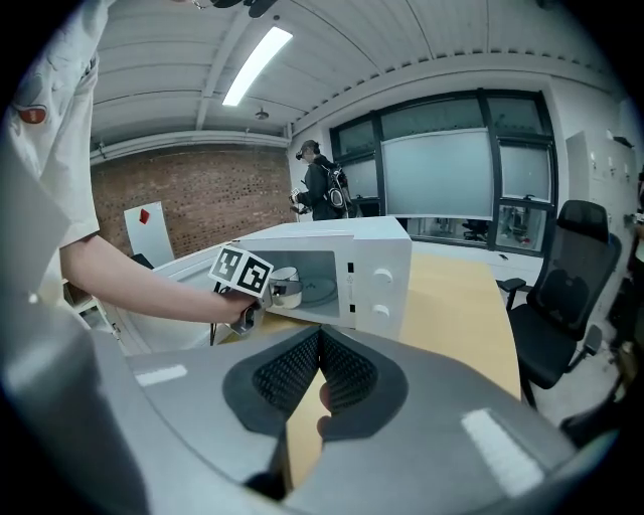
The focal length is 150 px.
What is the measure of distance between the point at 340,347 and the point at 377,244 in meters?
0.192

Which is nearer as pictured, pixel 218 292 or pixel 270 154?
pixel 218 292

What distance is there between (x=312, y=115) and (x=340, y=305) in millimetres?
3246

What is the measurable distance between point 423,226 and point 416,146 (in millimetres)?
1209

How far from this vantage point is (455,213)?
65.85 inches

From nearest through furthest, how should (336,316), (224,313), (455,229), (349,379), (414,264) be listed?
(349,379) → (224,313) → (336,316) → (414,264) → (455,229)

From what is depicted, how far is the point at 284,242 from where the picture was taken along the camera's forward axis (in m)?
0.345

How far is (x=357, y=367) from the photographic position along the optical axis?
0.068 metres

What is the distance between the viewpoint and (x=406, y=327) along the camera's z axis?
34.7 centimetres

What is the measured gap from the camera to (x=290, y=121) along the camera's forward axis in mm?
2373

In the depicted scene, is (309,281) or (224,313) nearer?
(224,313)

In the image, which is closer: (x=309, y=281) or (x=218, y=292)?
(x=218, y=292)

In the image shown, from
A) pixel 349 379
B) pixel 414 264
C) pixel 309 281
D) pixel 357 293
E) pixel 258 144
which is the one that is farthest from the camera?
pixel 258 144

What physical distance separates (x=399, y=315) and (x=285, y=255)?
487 mm

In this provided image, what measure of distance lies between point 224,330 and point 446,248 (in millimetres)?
2610

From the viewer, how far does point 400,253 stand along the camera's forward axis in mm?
230

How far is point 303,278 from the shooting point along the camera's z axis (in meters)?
0.590

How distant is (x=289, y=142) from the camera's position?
2.671 meters

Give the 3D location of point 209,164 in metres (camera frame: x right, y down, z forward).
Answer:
(-1.976, -1.571, 2.055)

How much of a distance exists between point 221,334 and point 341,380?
416 mm

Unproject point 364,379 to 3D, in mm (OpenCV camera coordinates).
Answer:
(21, 63, 62)

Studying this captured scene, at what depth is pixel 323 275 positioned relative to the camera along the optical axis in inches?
23.30

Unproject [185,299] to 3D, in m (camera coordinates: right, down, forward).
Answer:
(-0.225, 0.073, 0.193)
